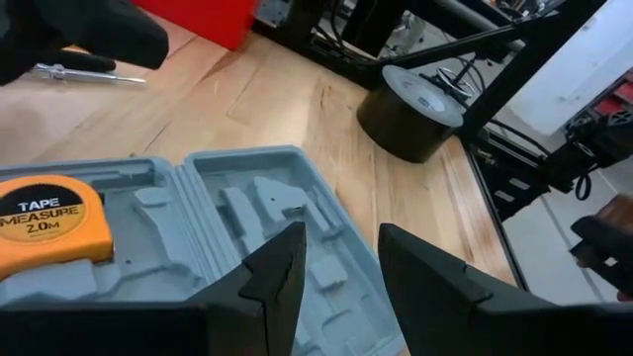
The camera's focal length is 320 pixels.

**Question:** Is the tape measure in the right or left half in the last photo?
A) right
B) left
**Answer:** B

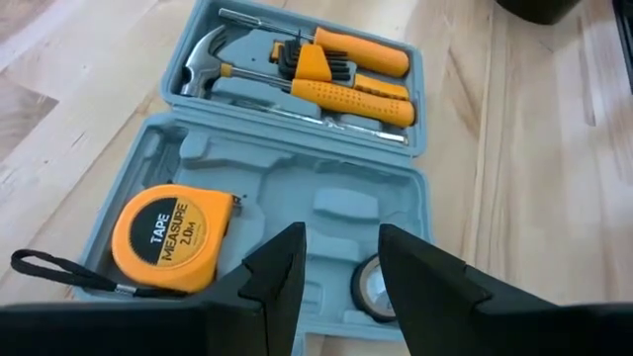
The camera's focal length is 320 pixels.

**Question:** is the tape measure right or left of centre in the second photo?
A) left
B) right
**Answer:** A

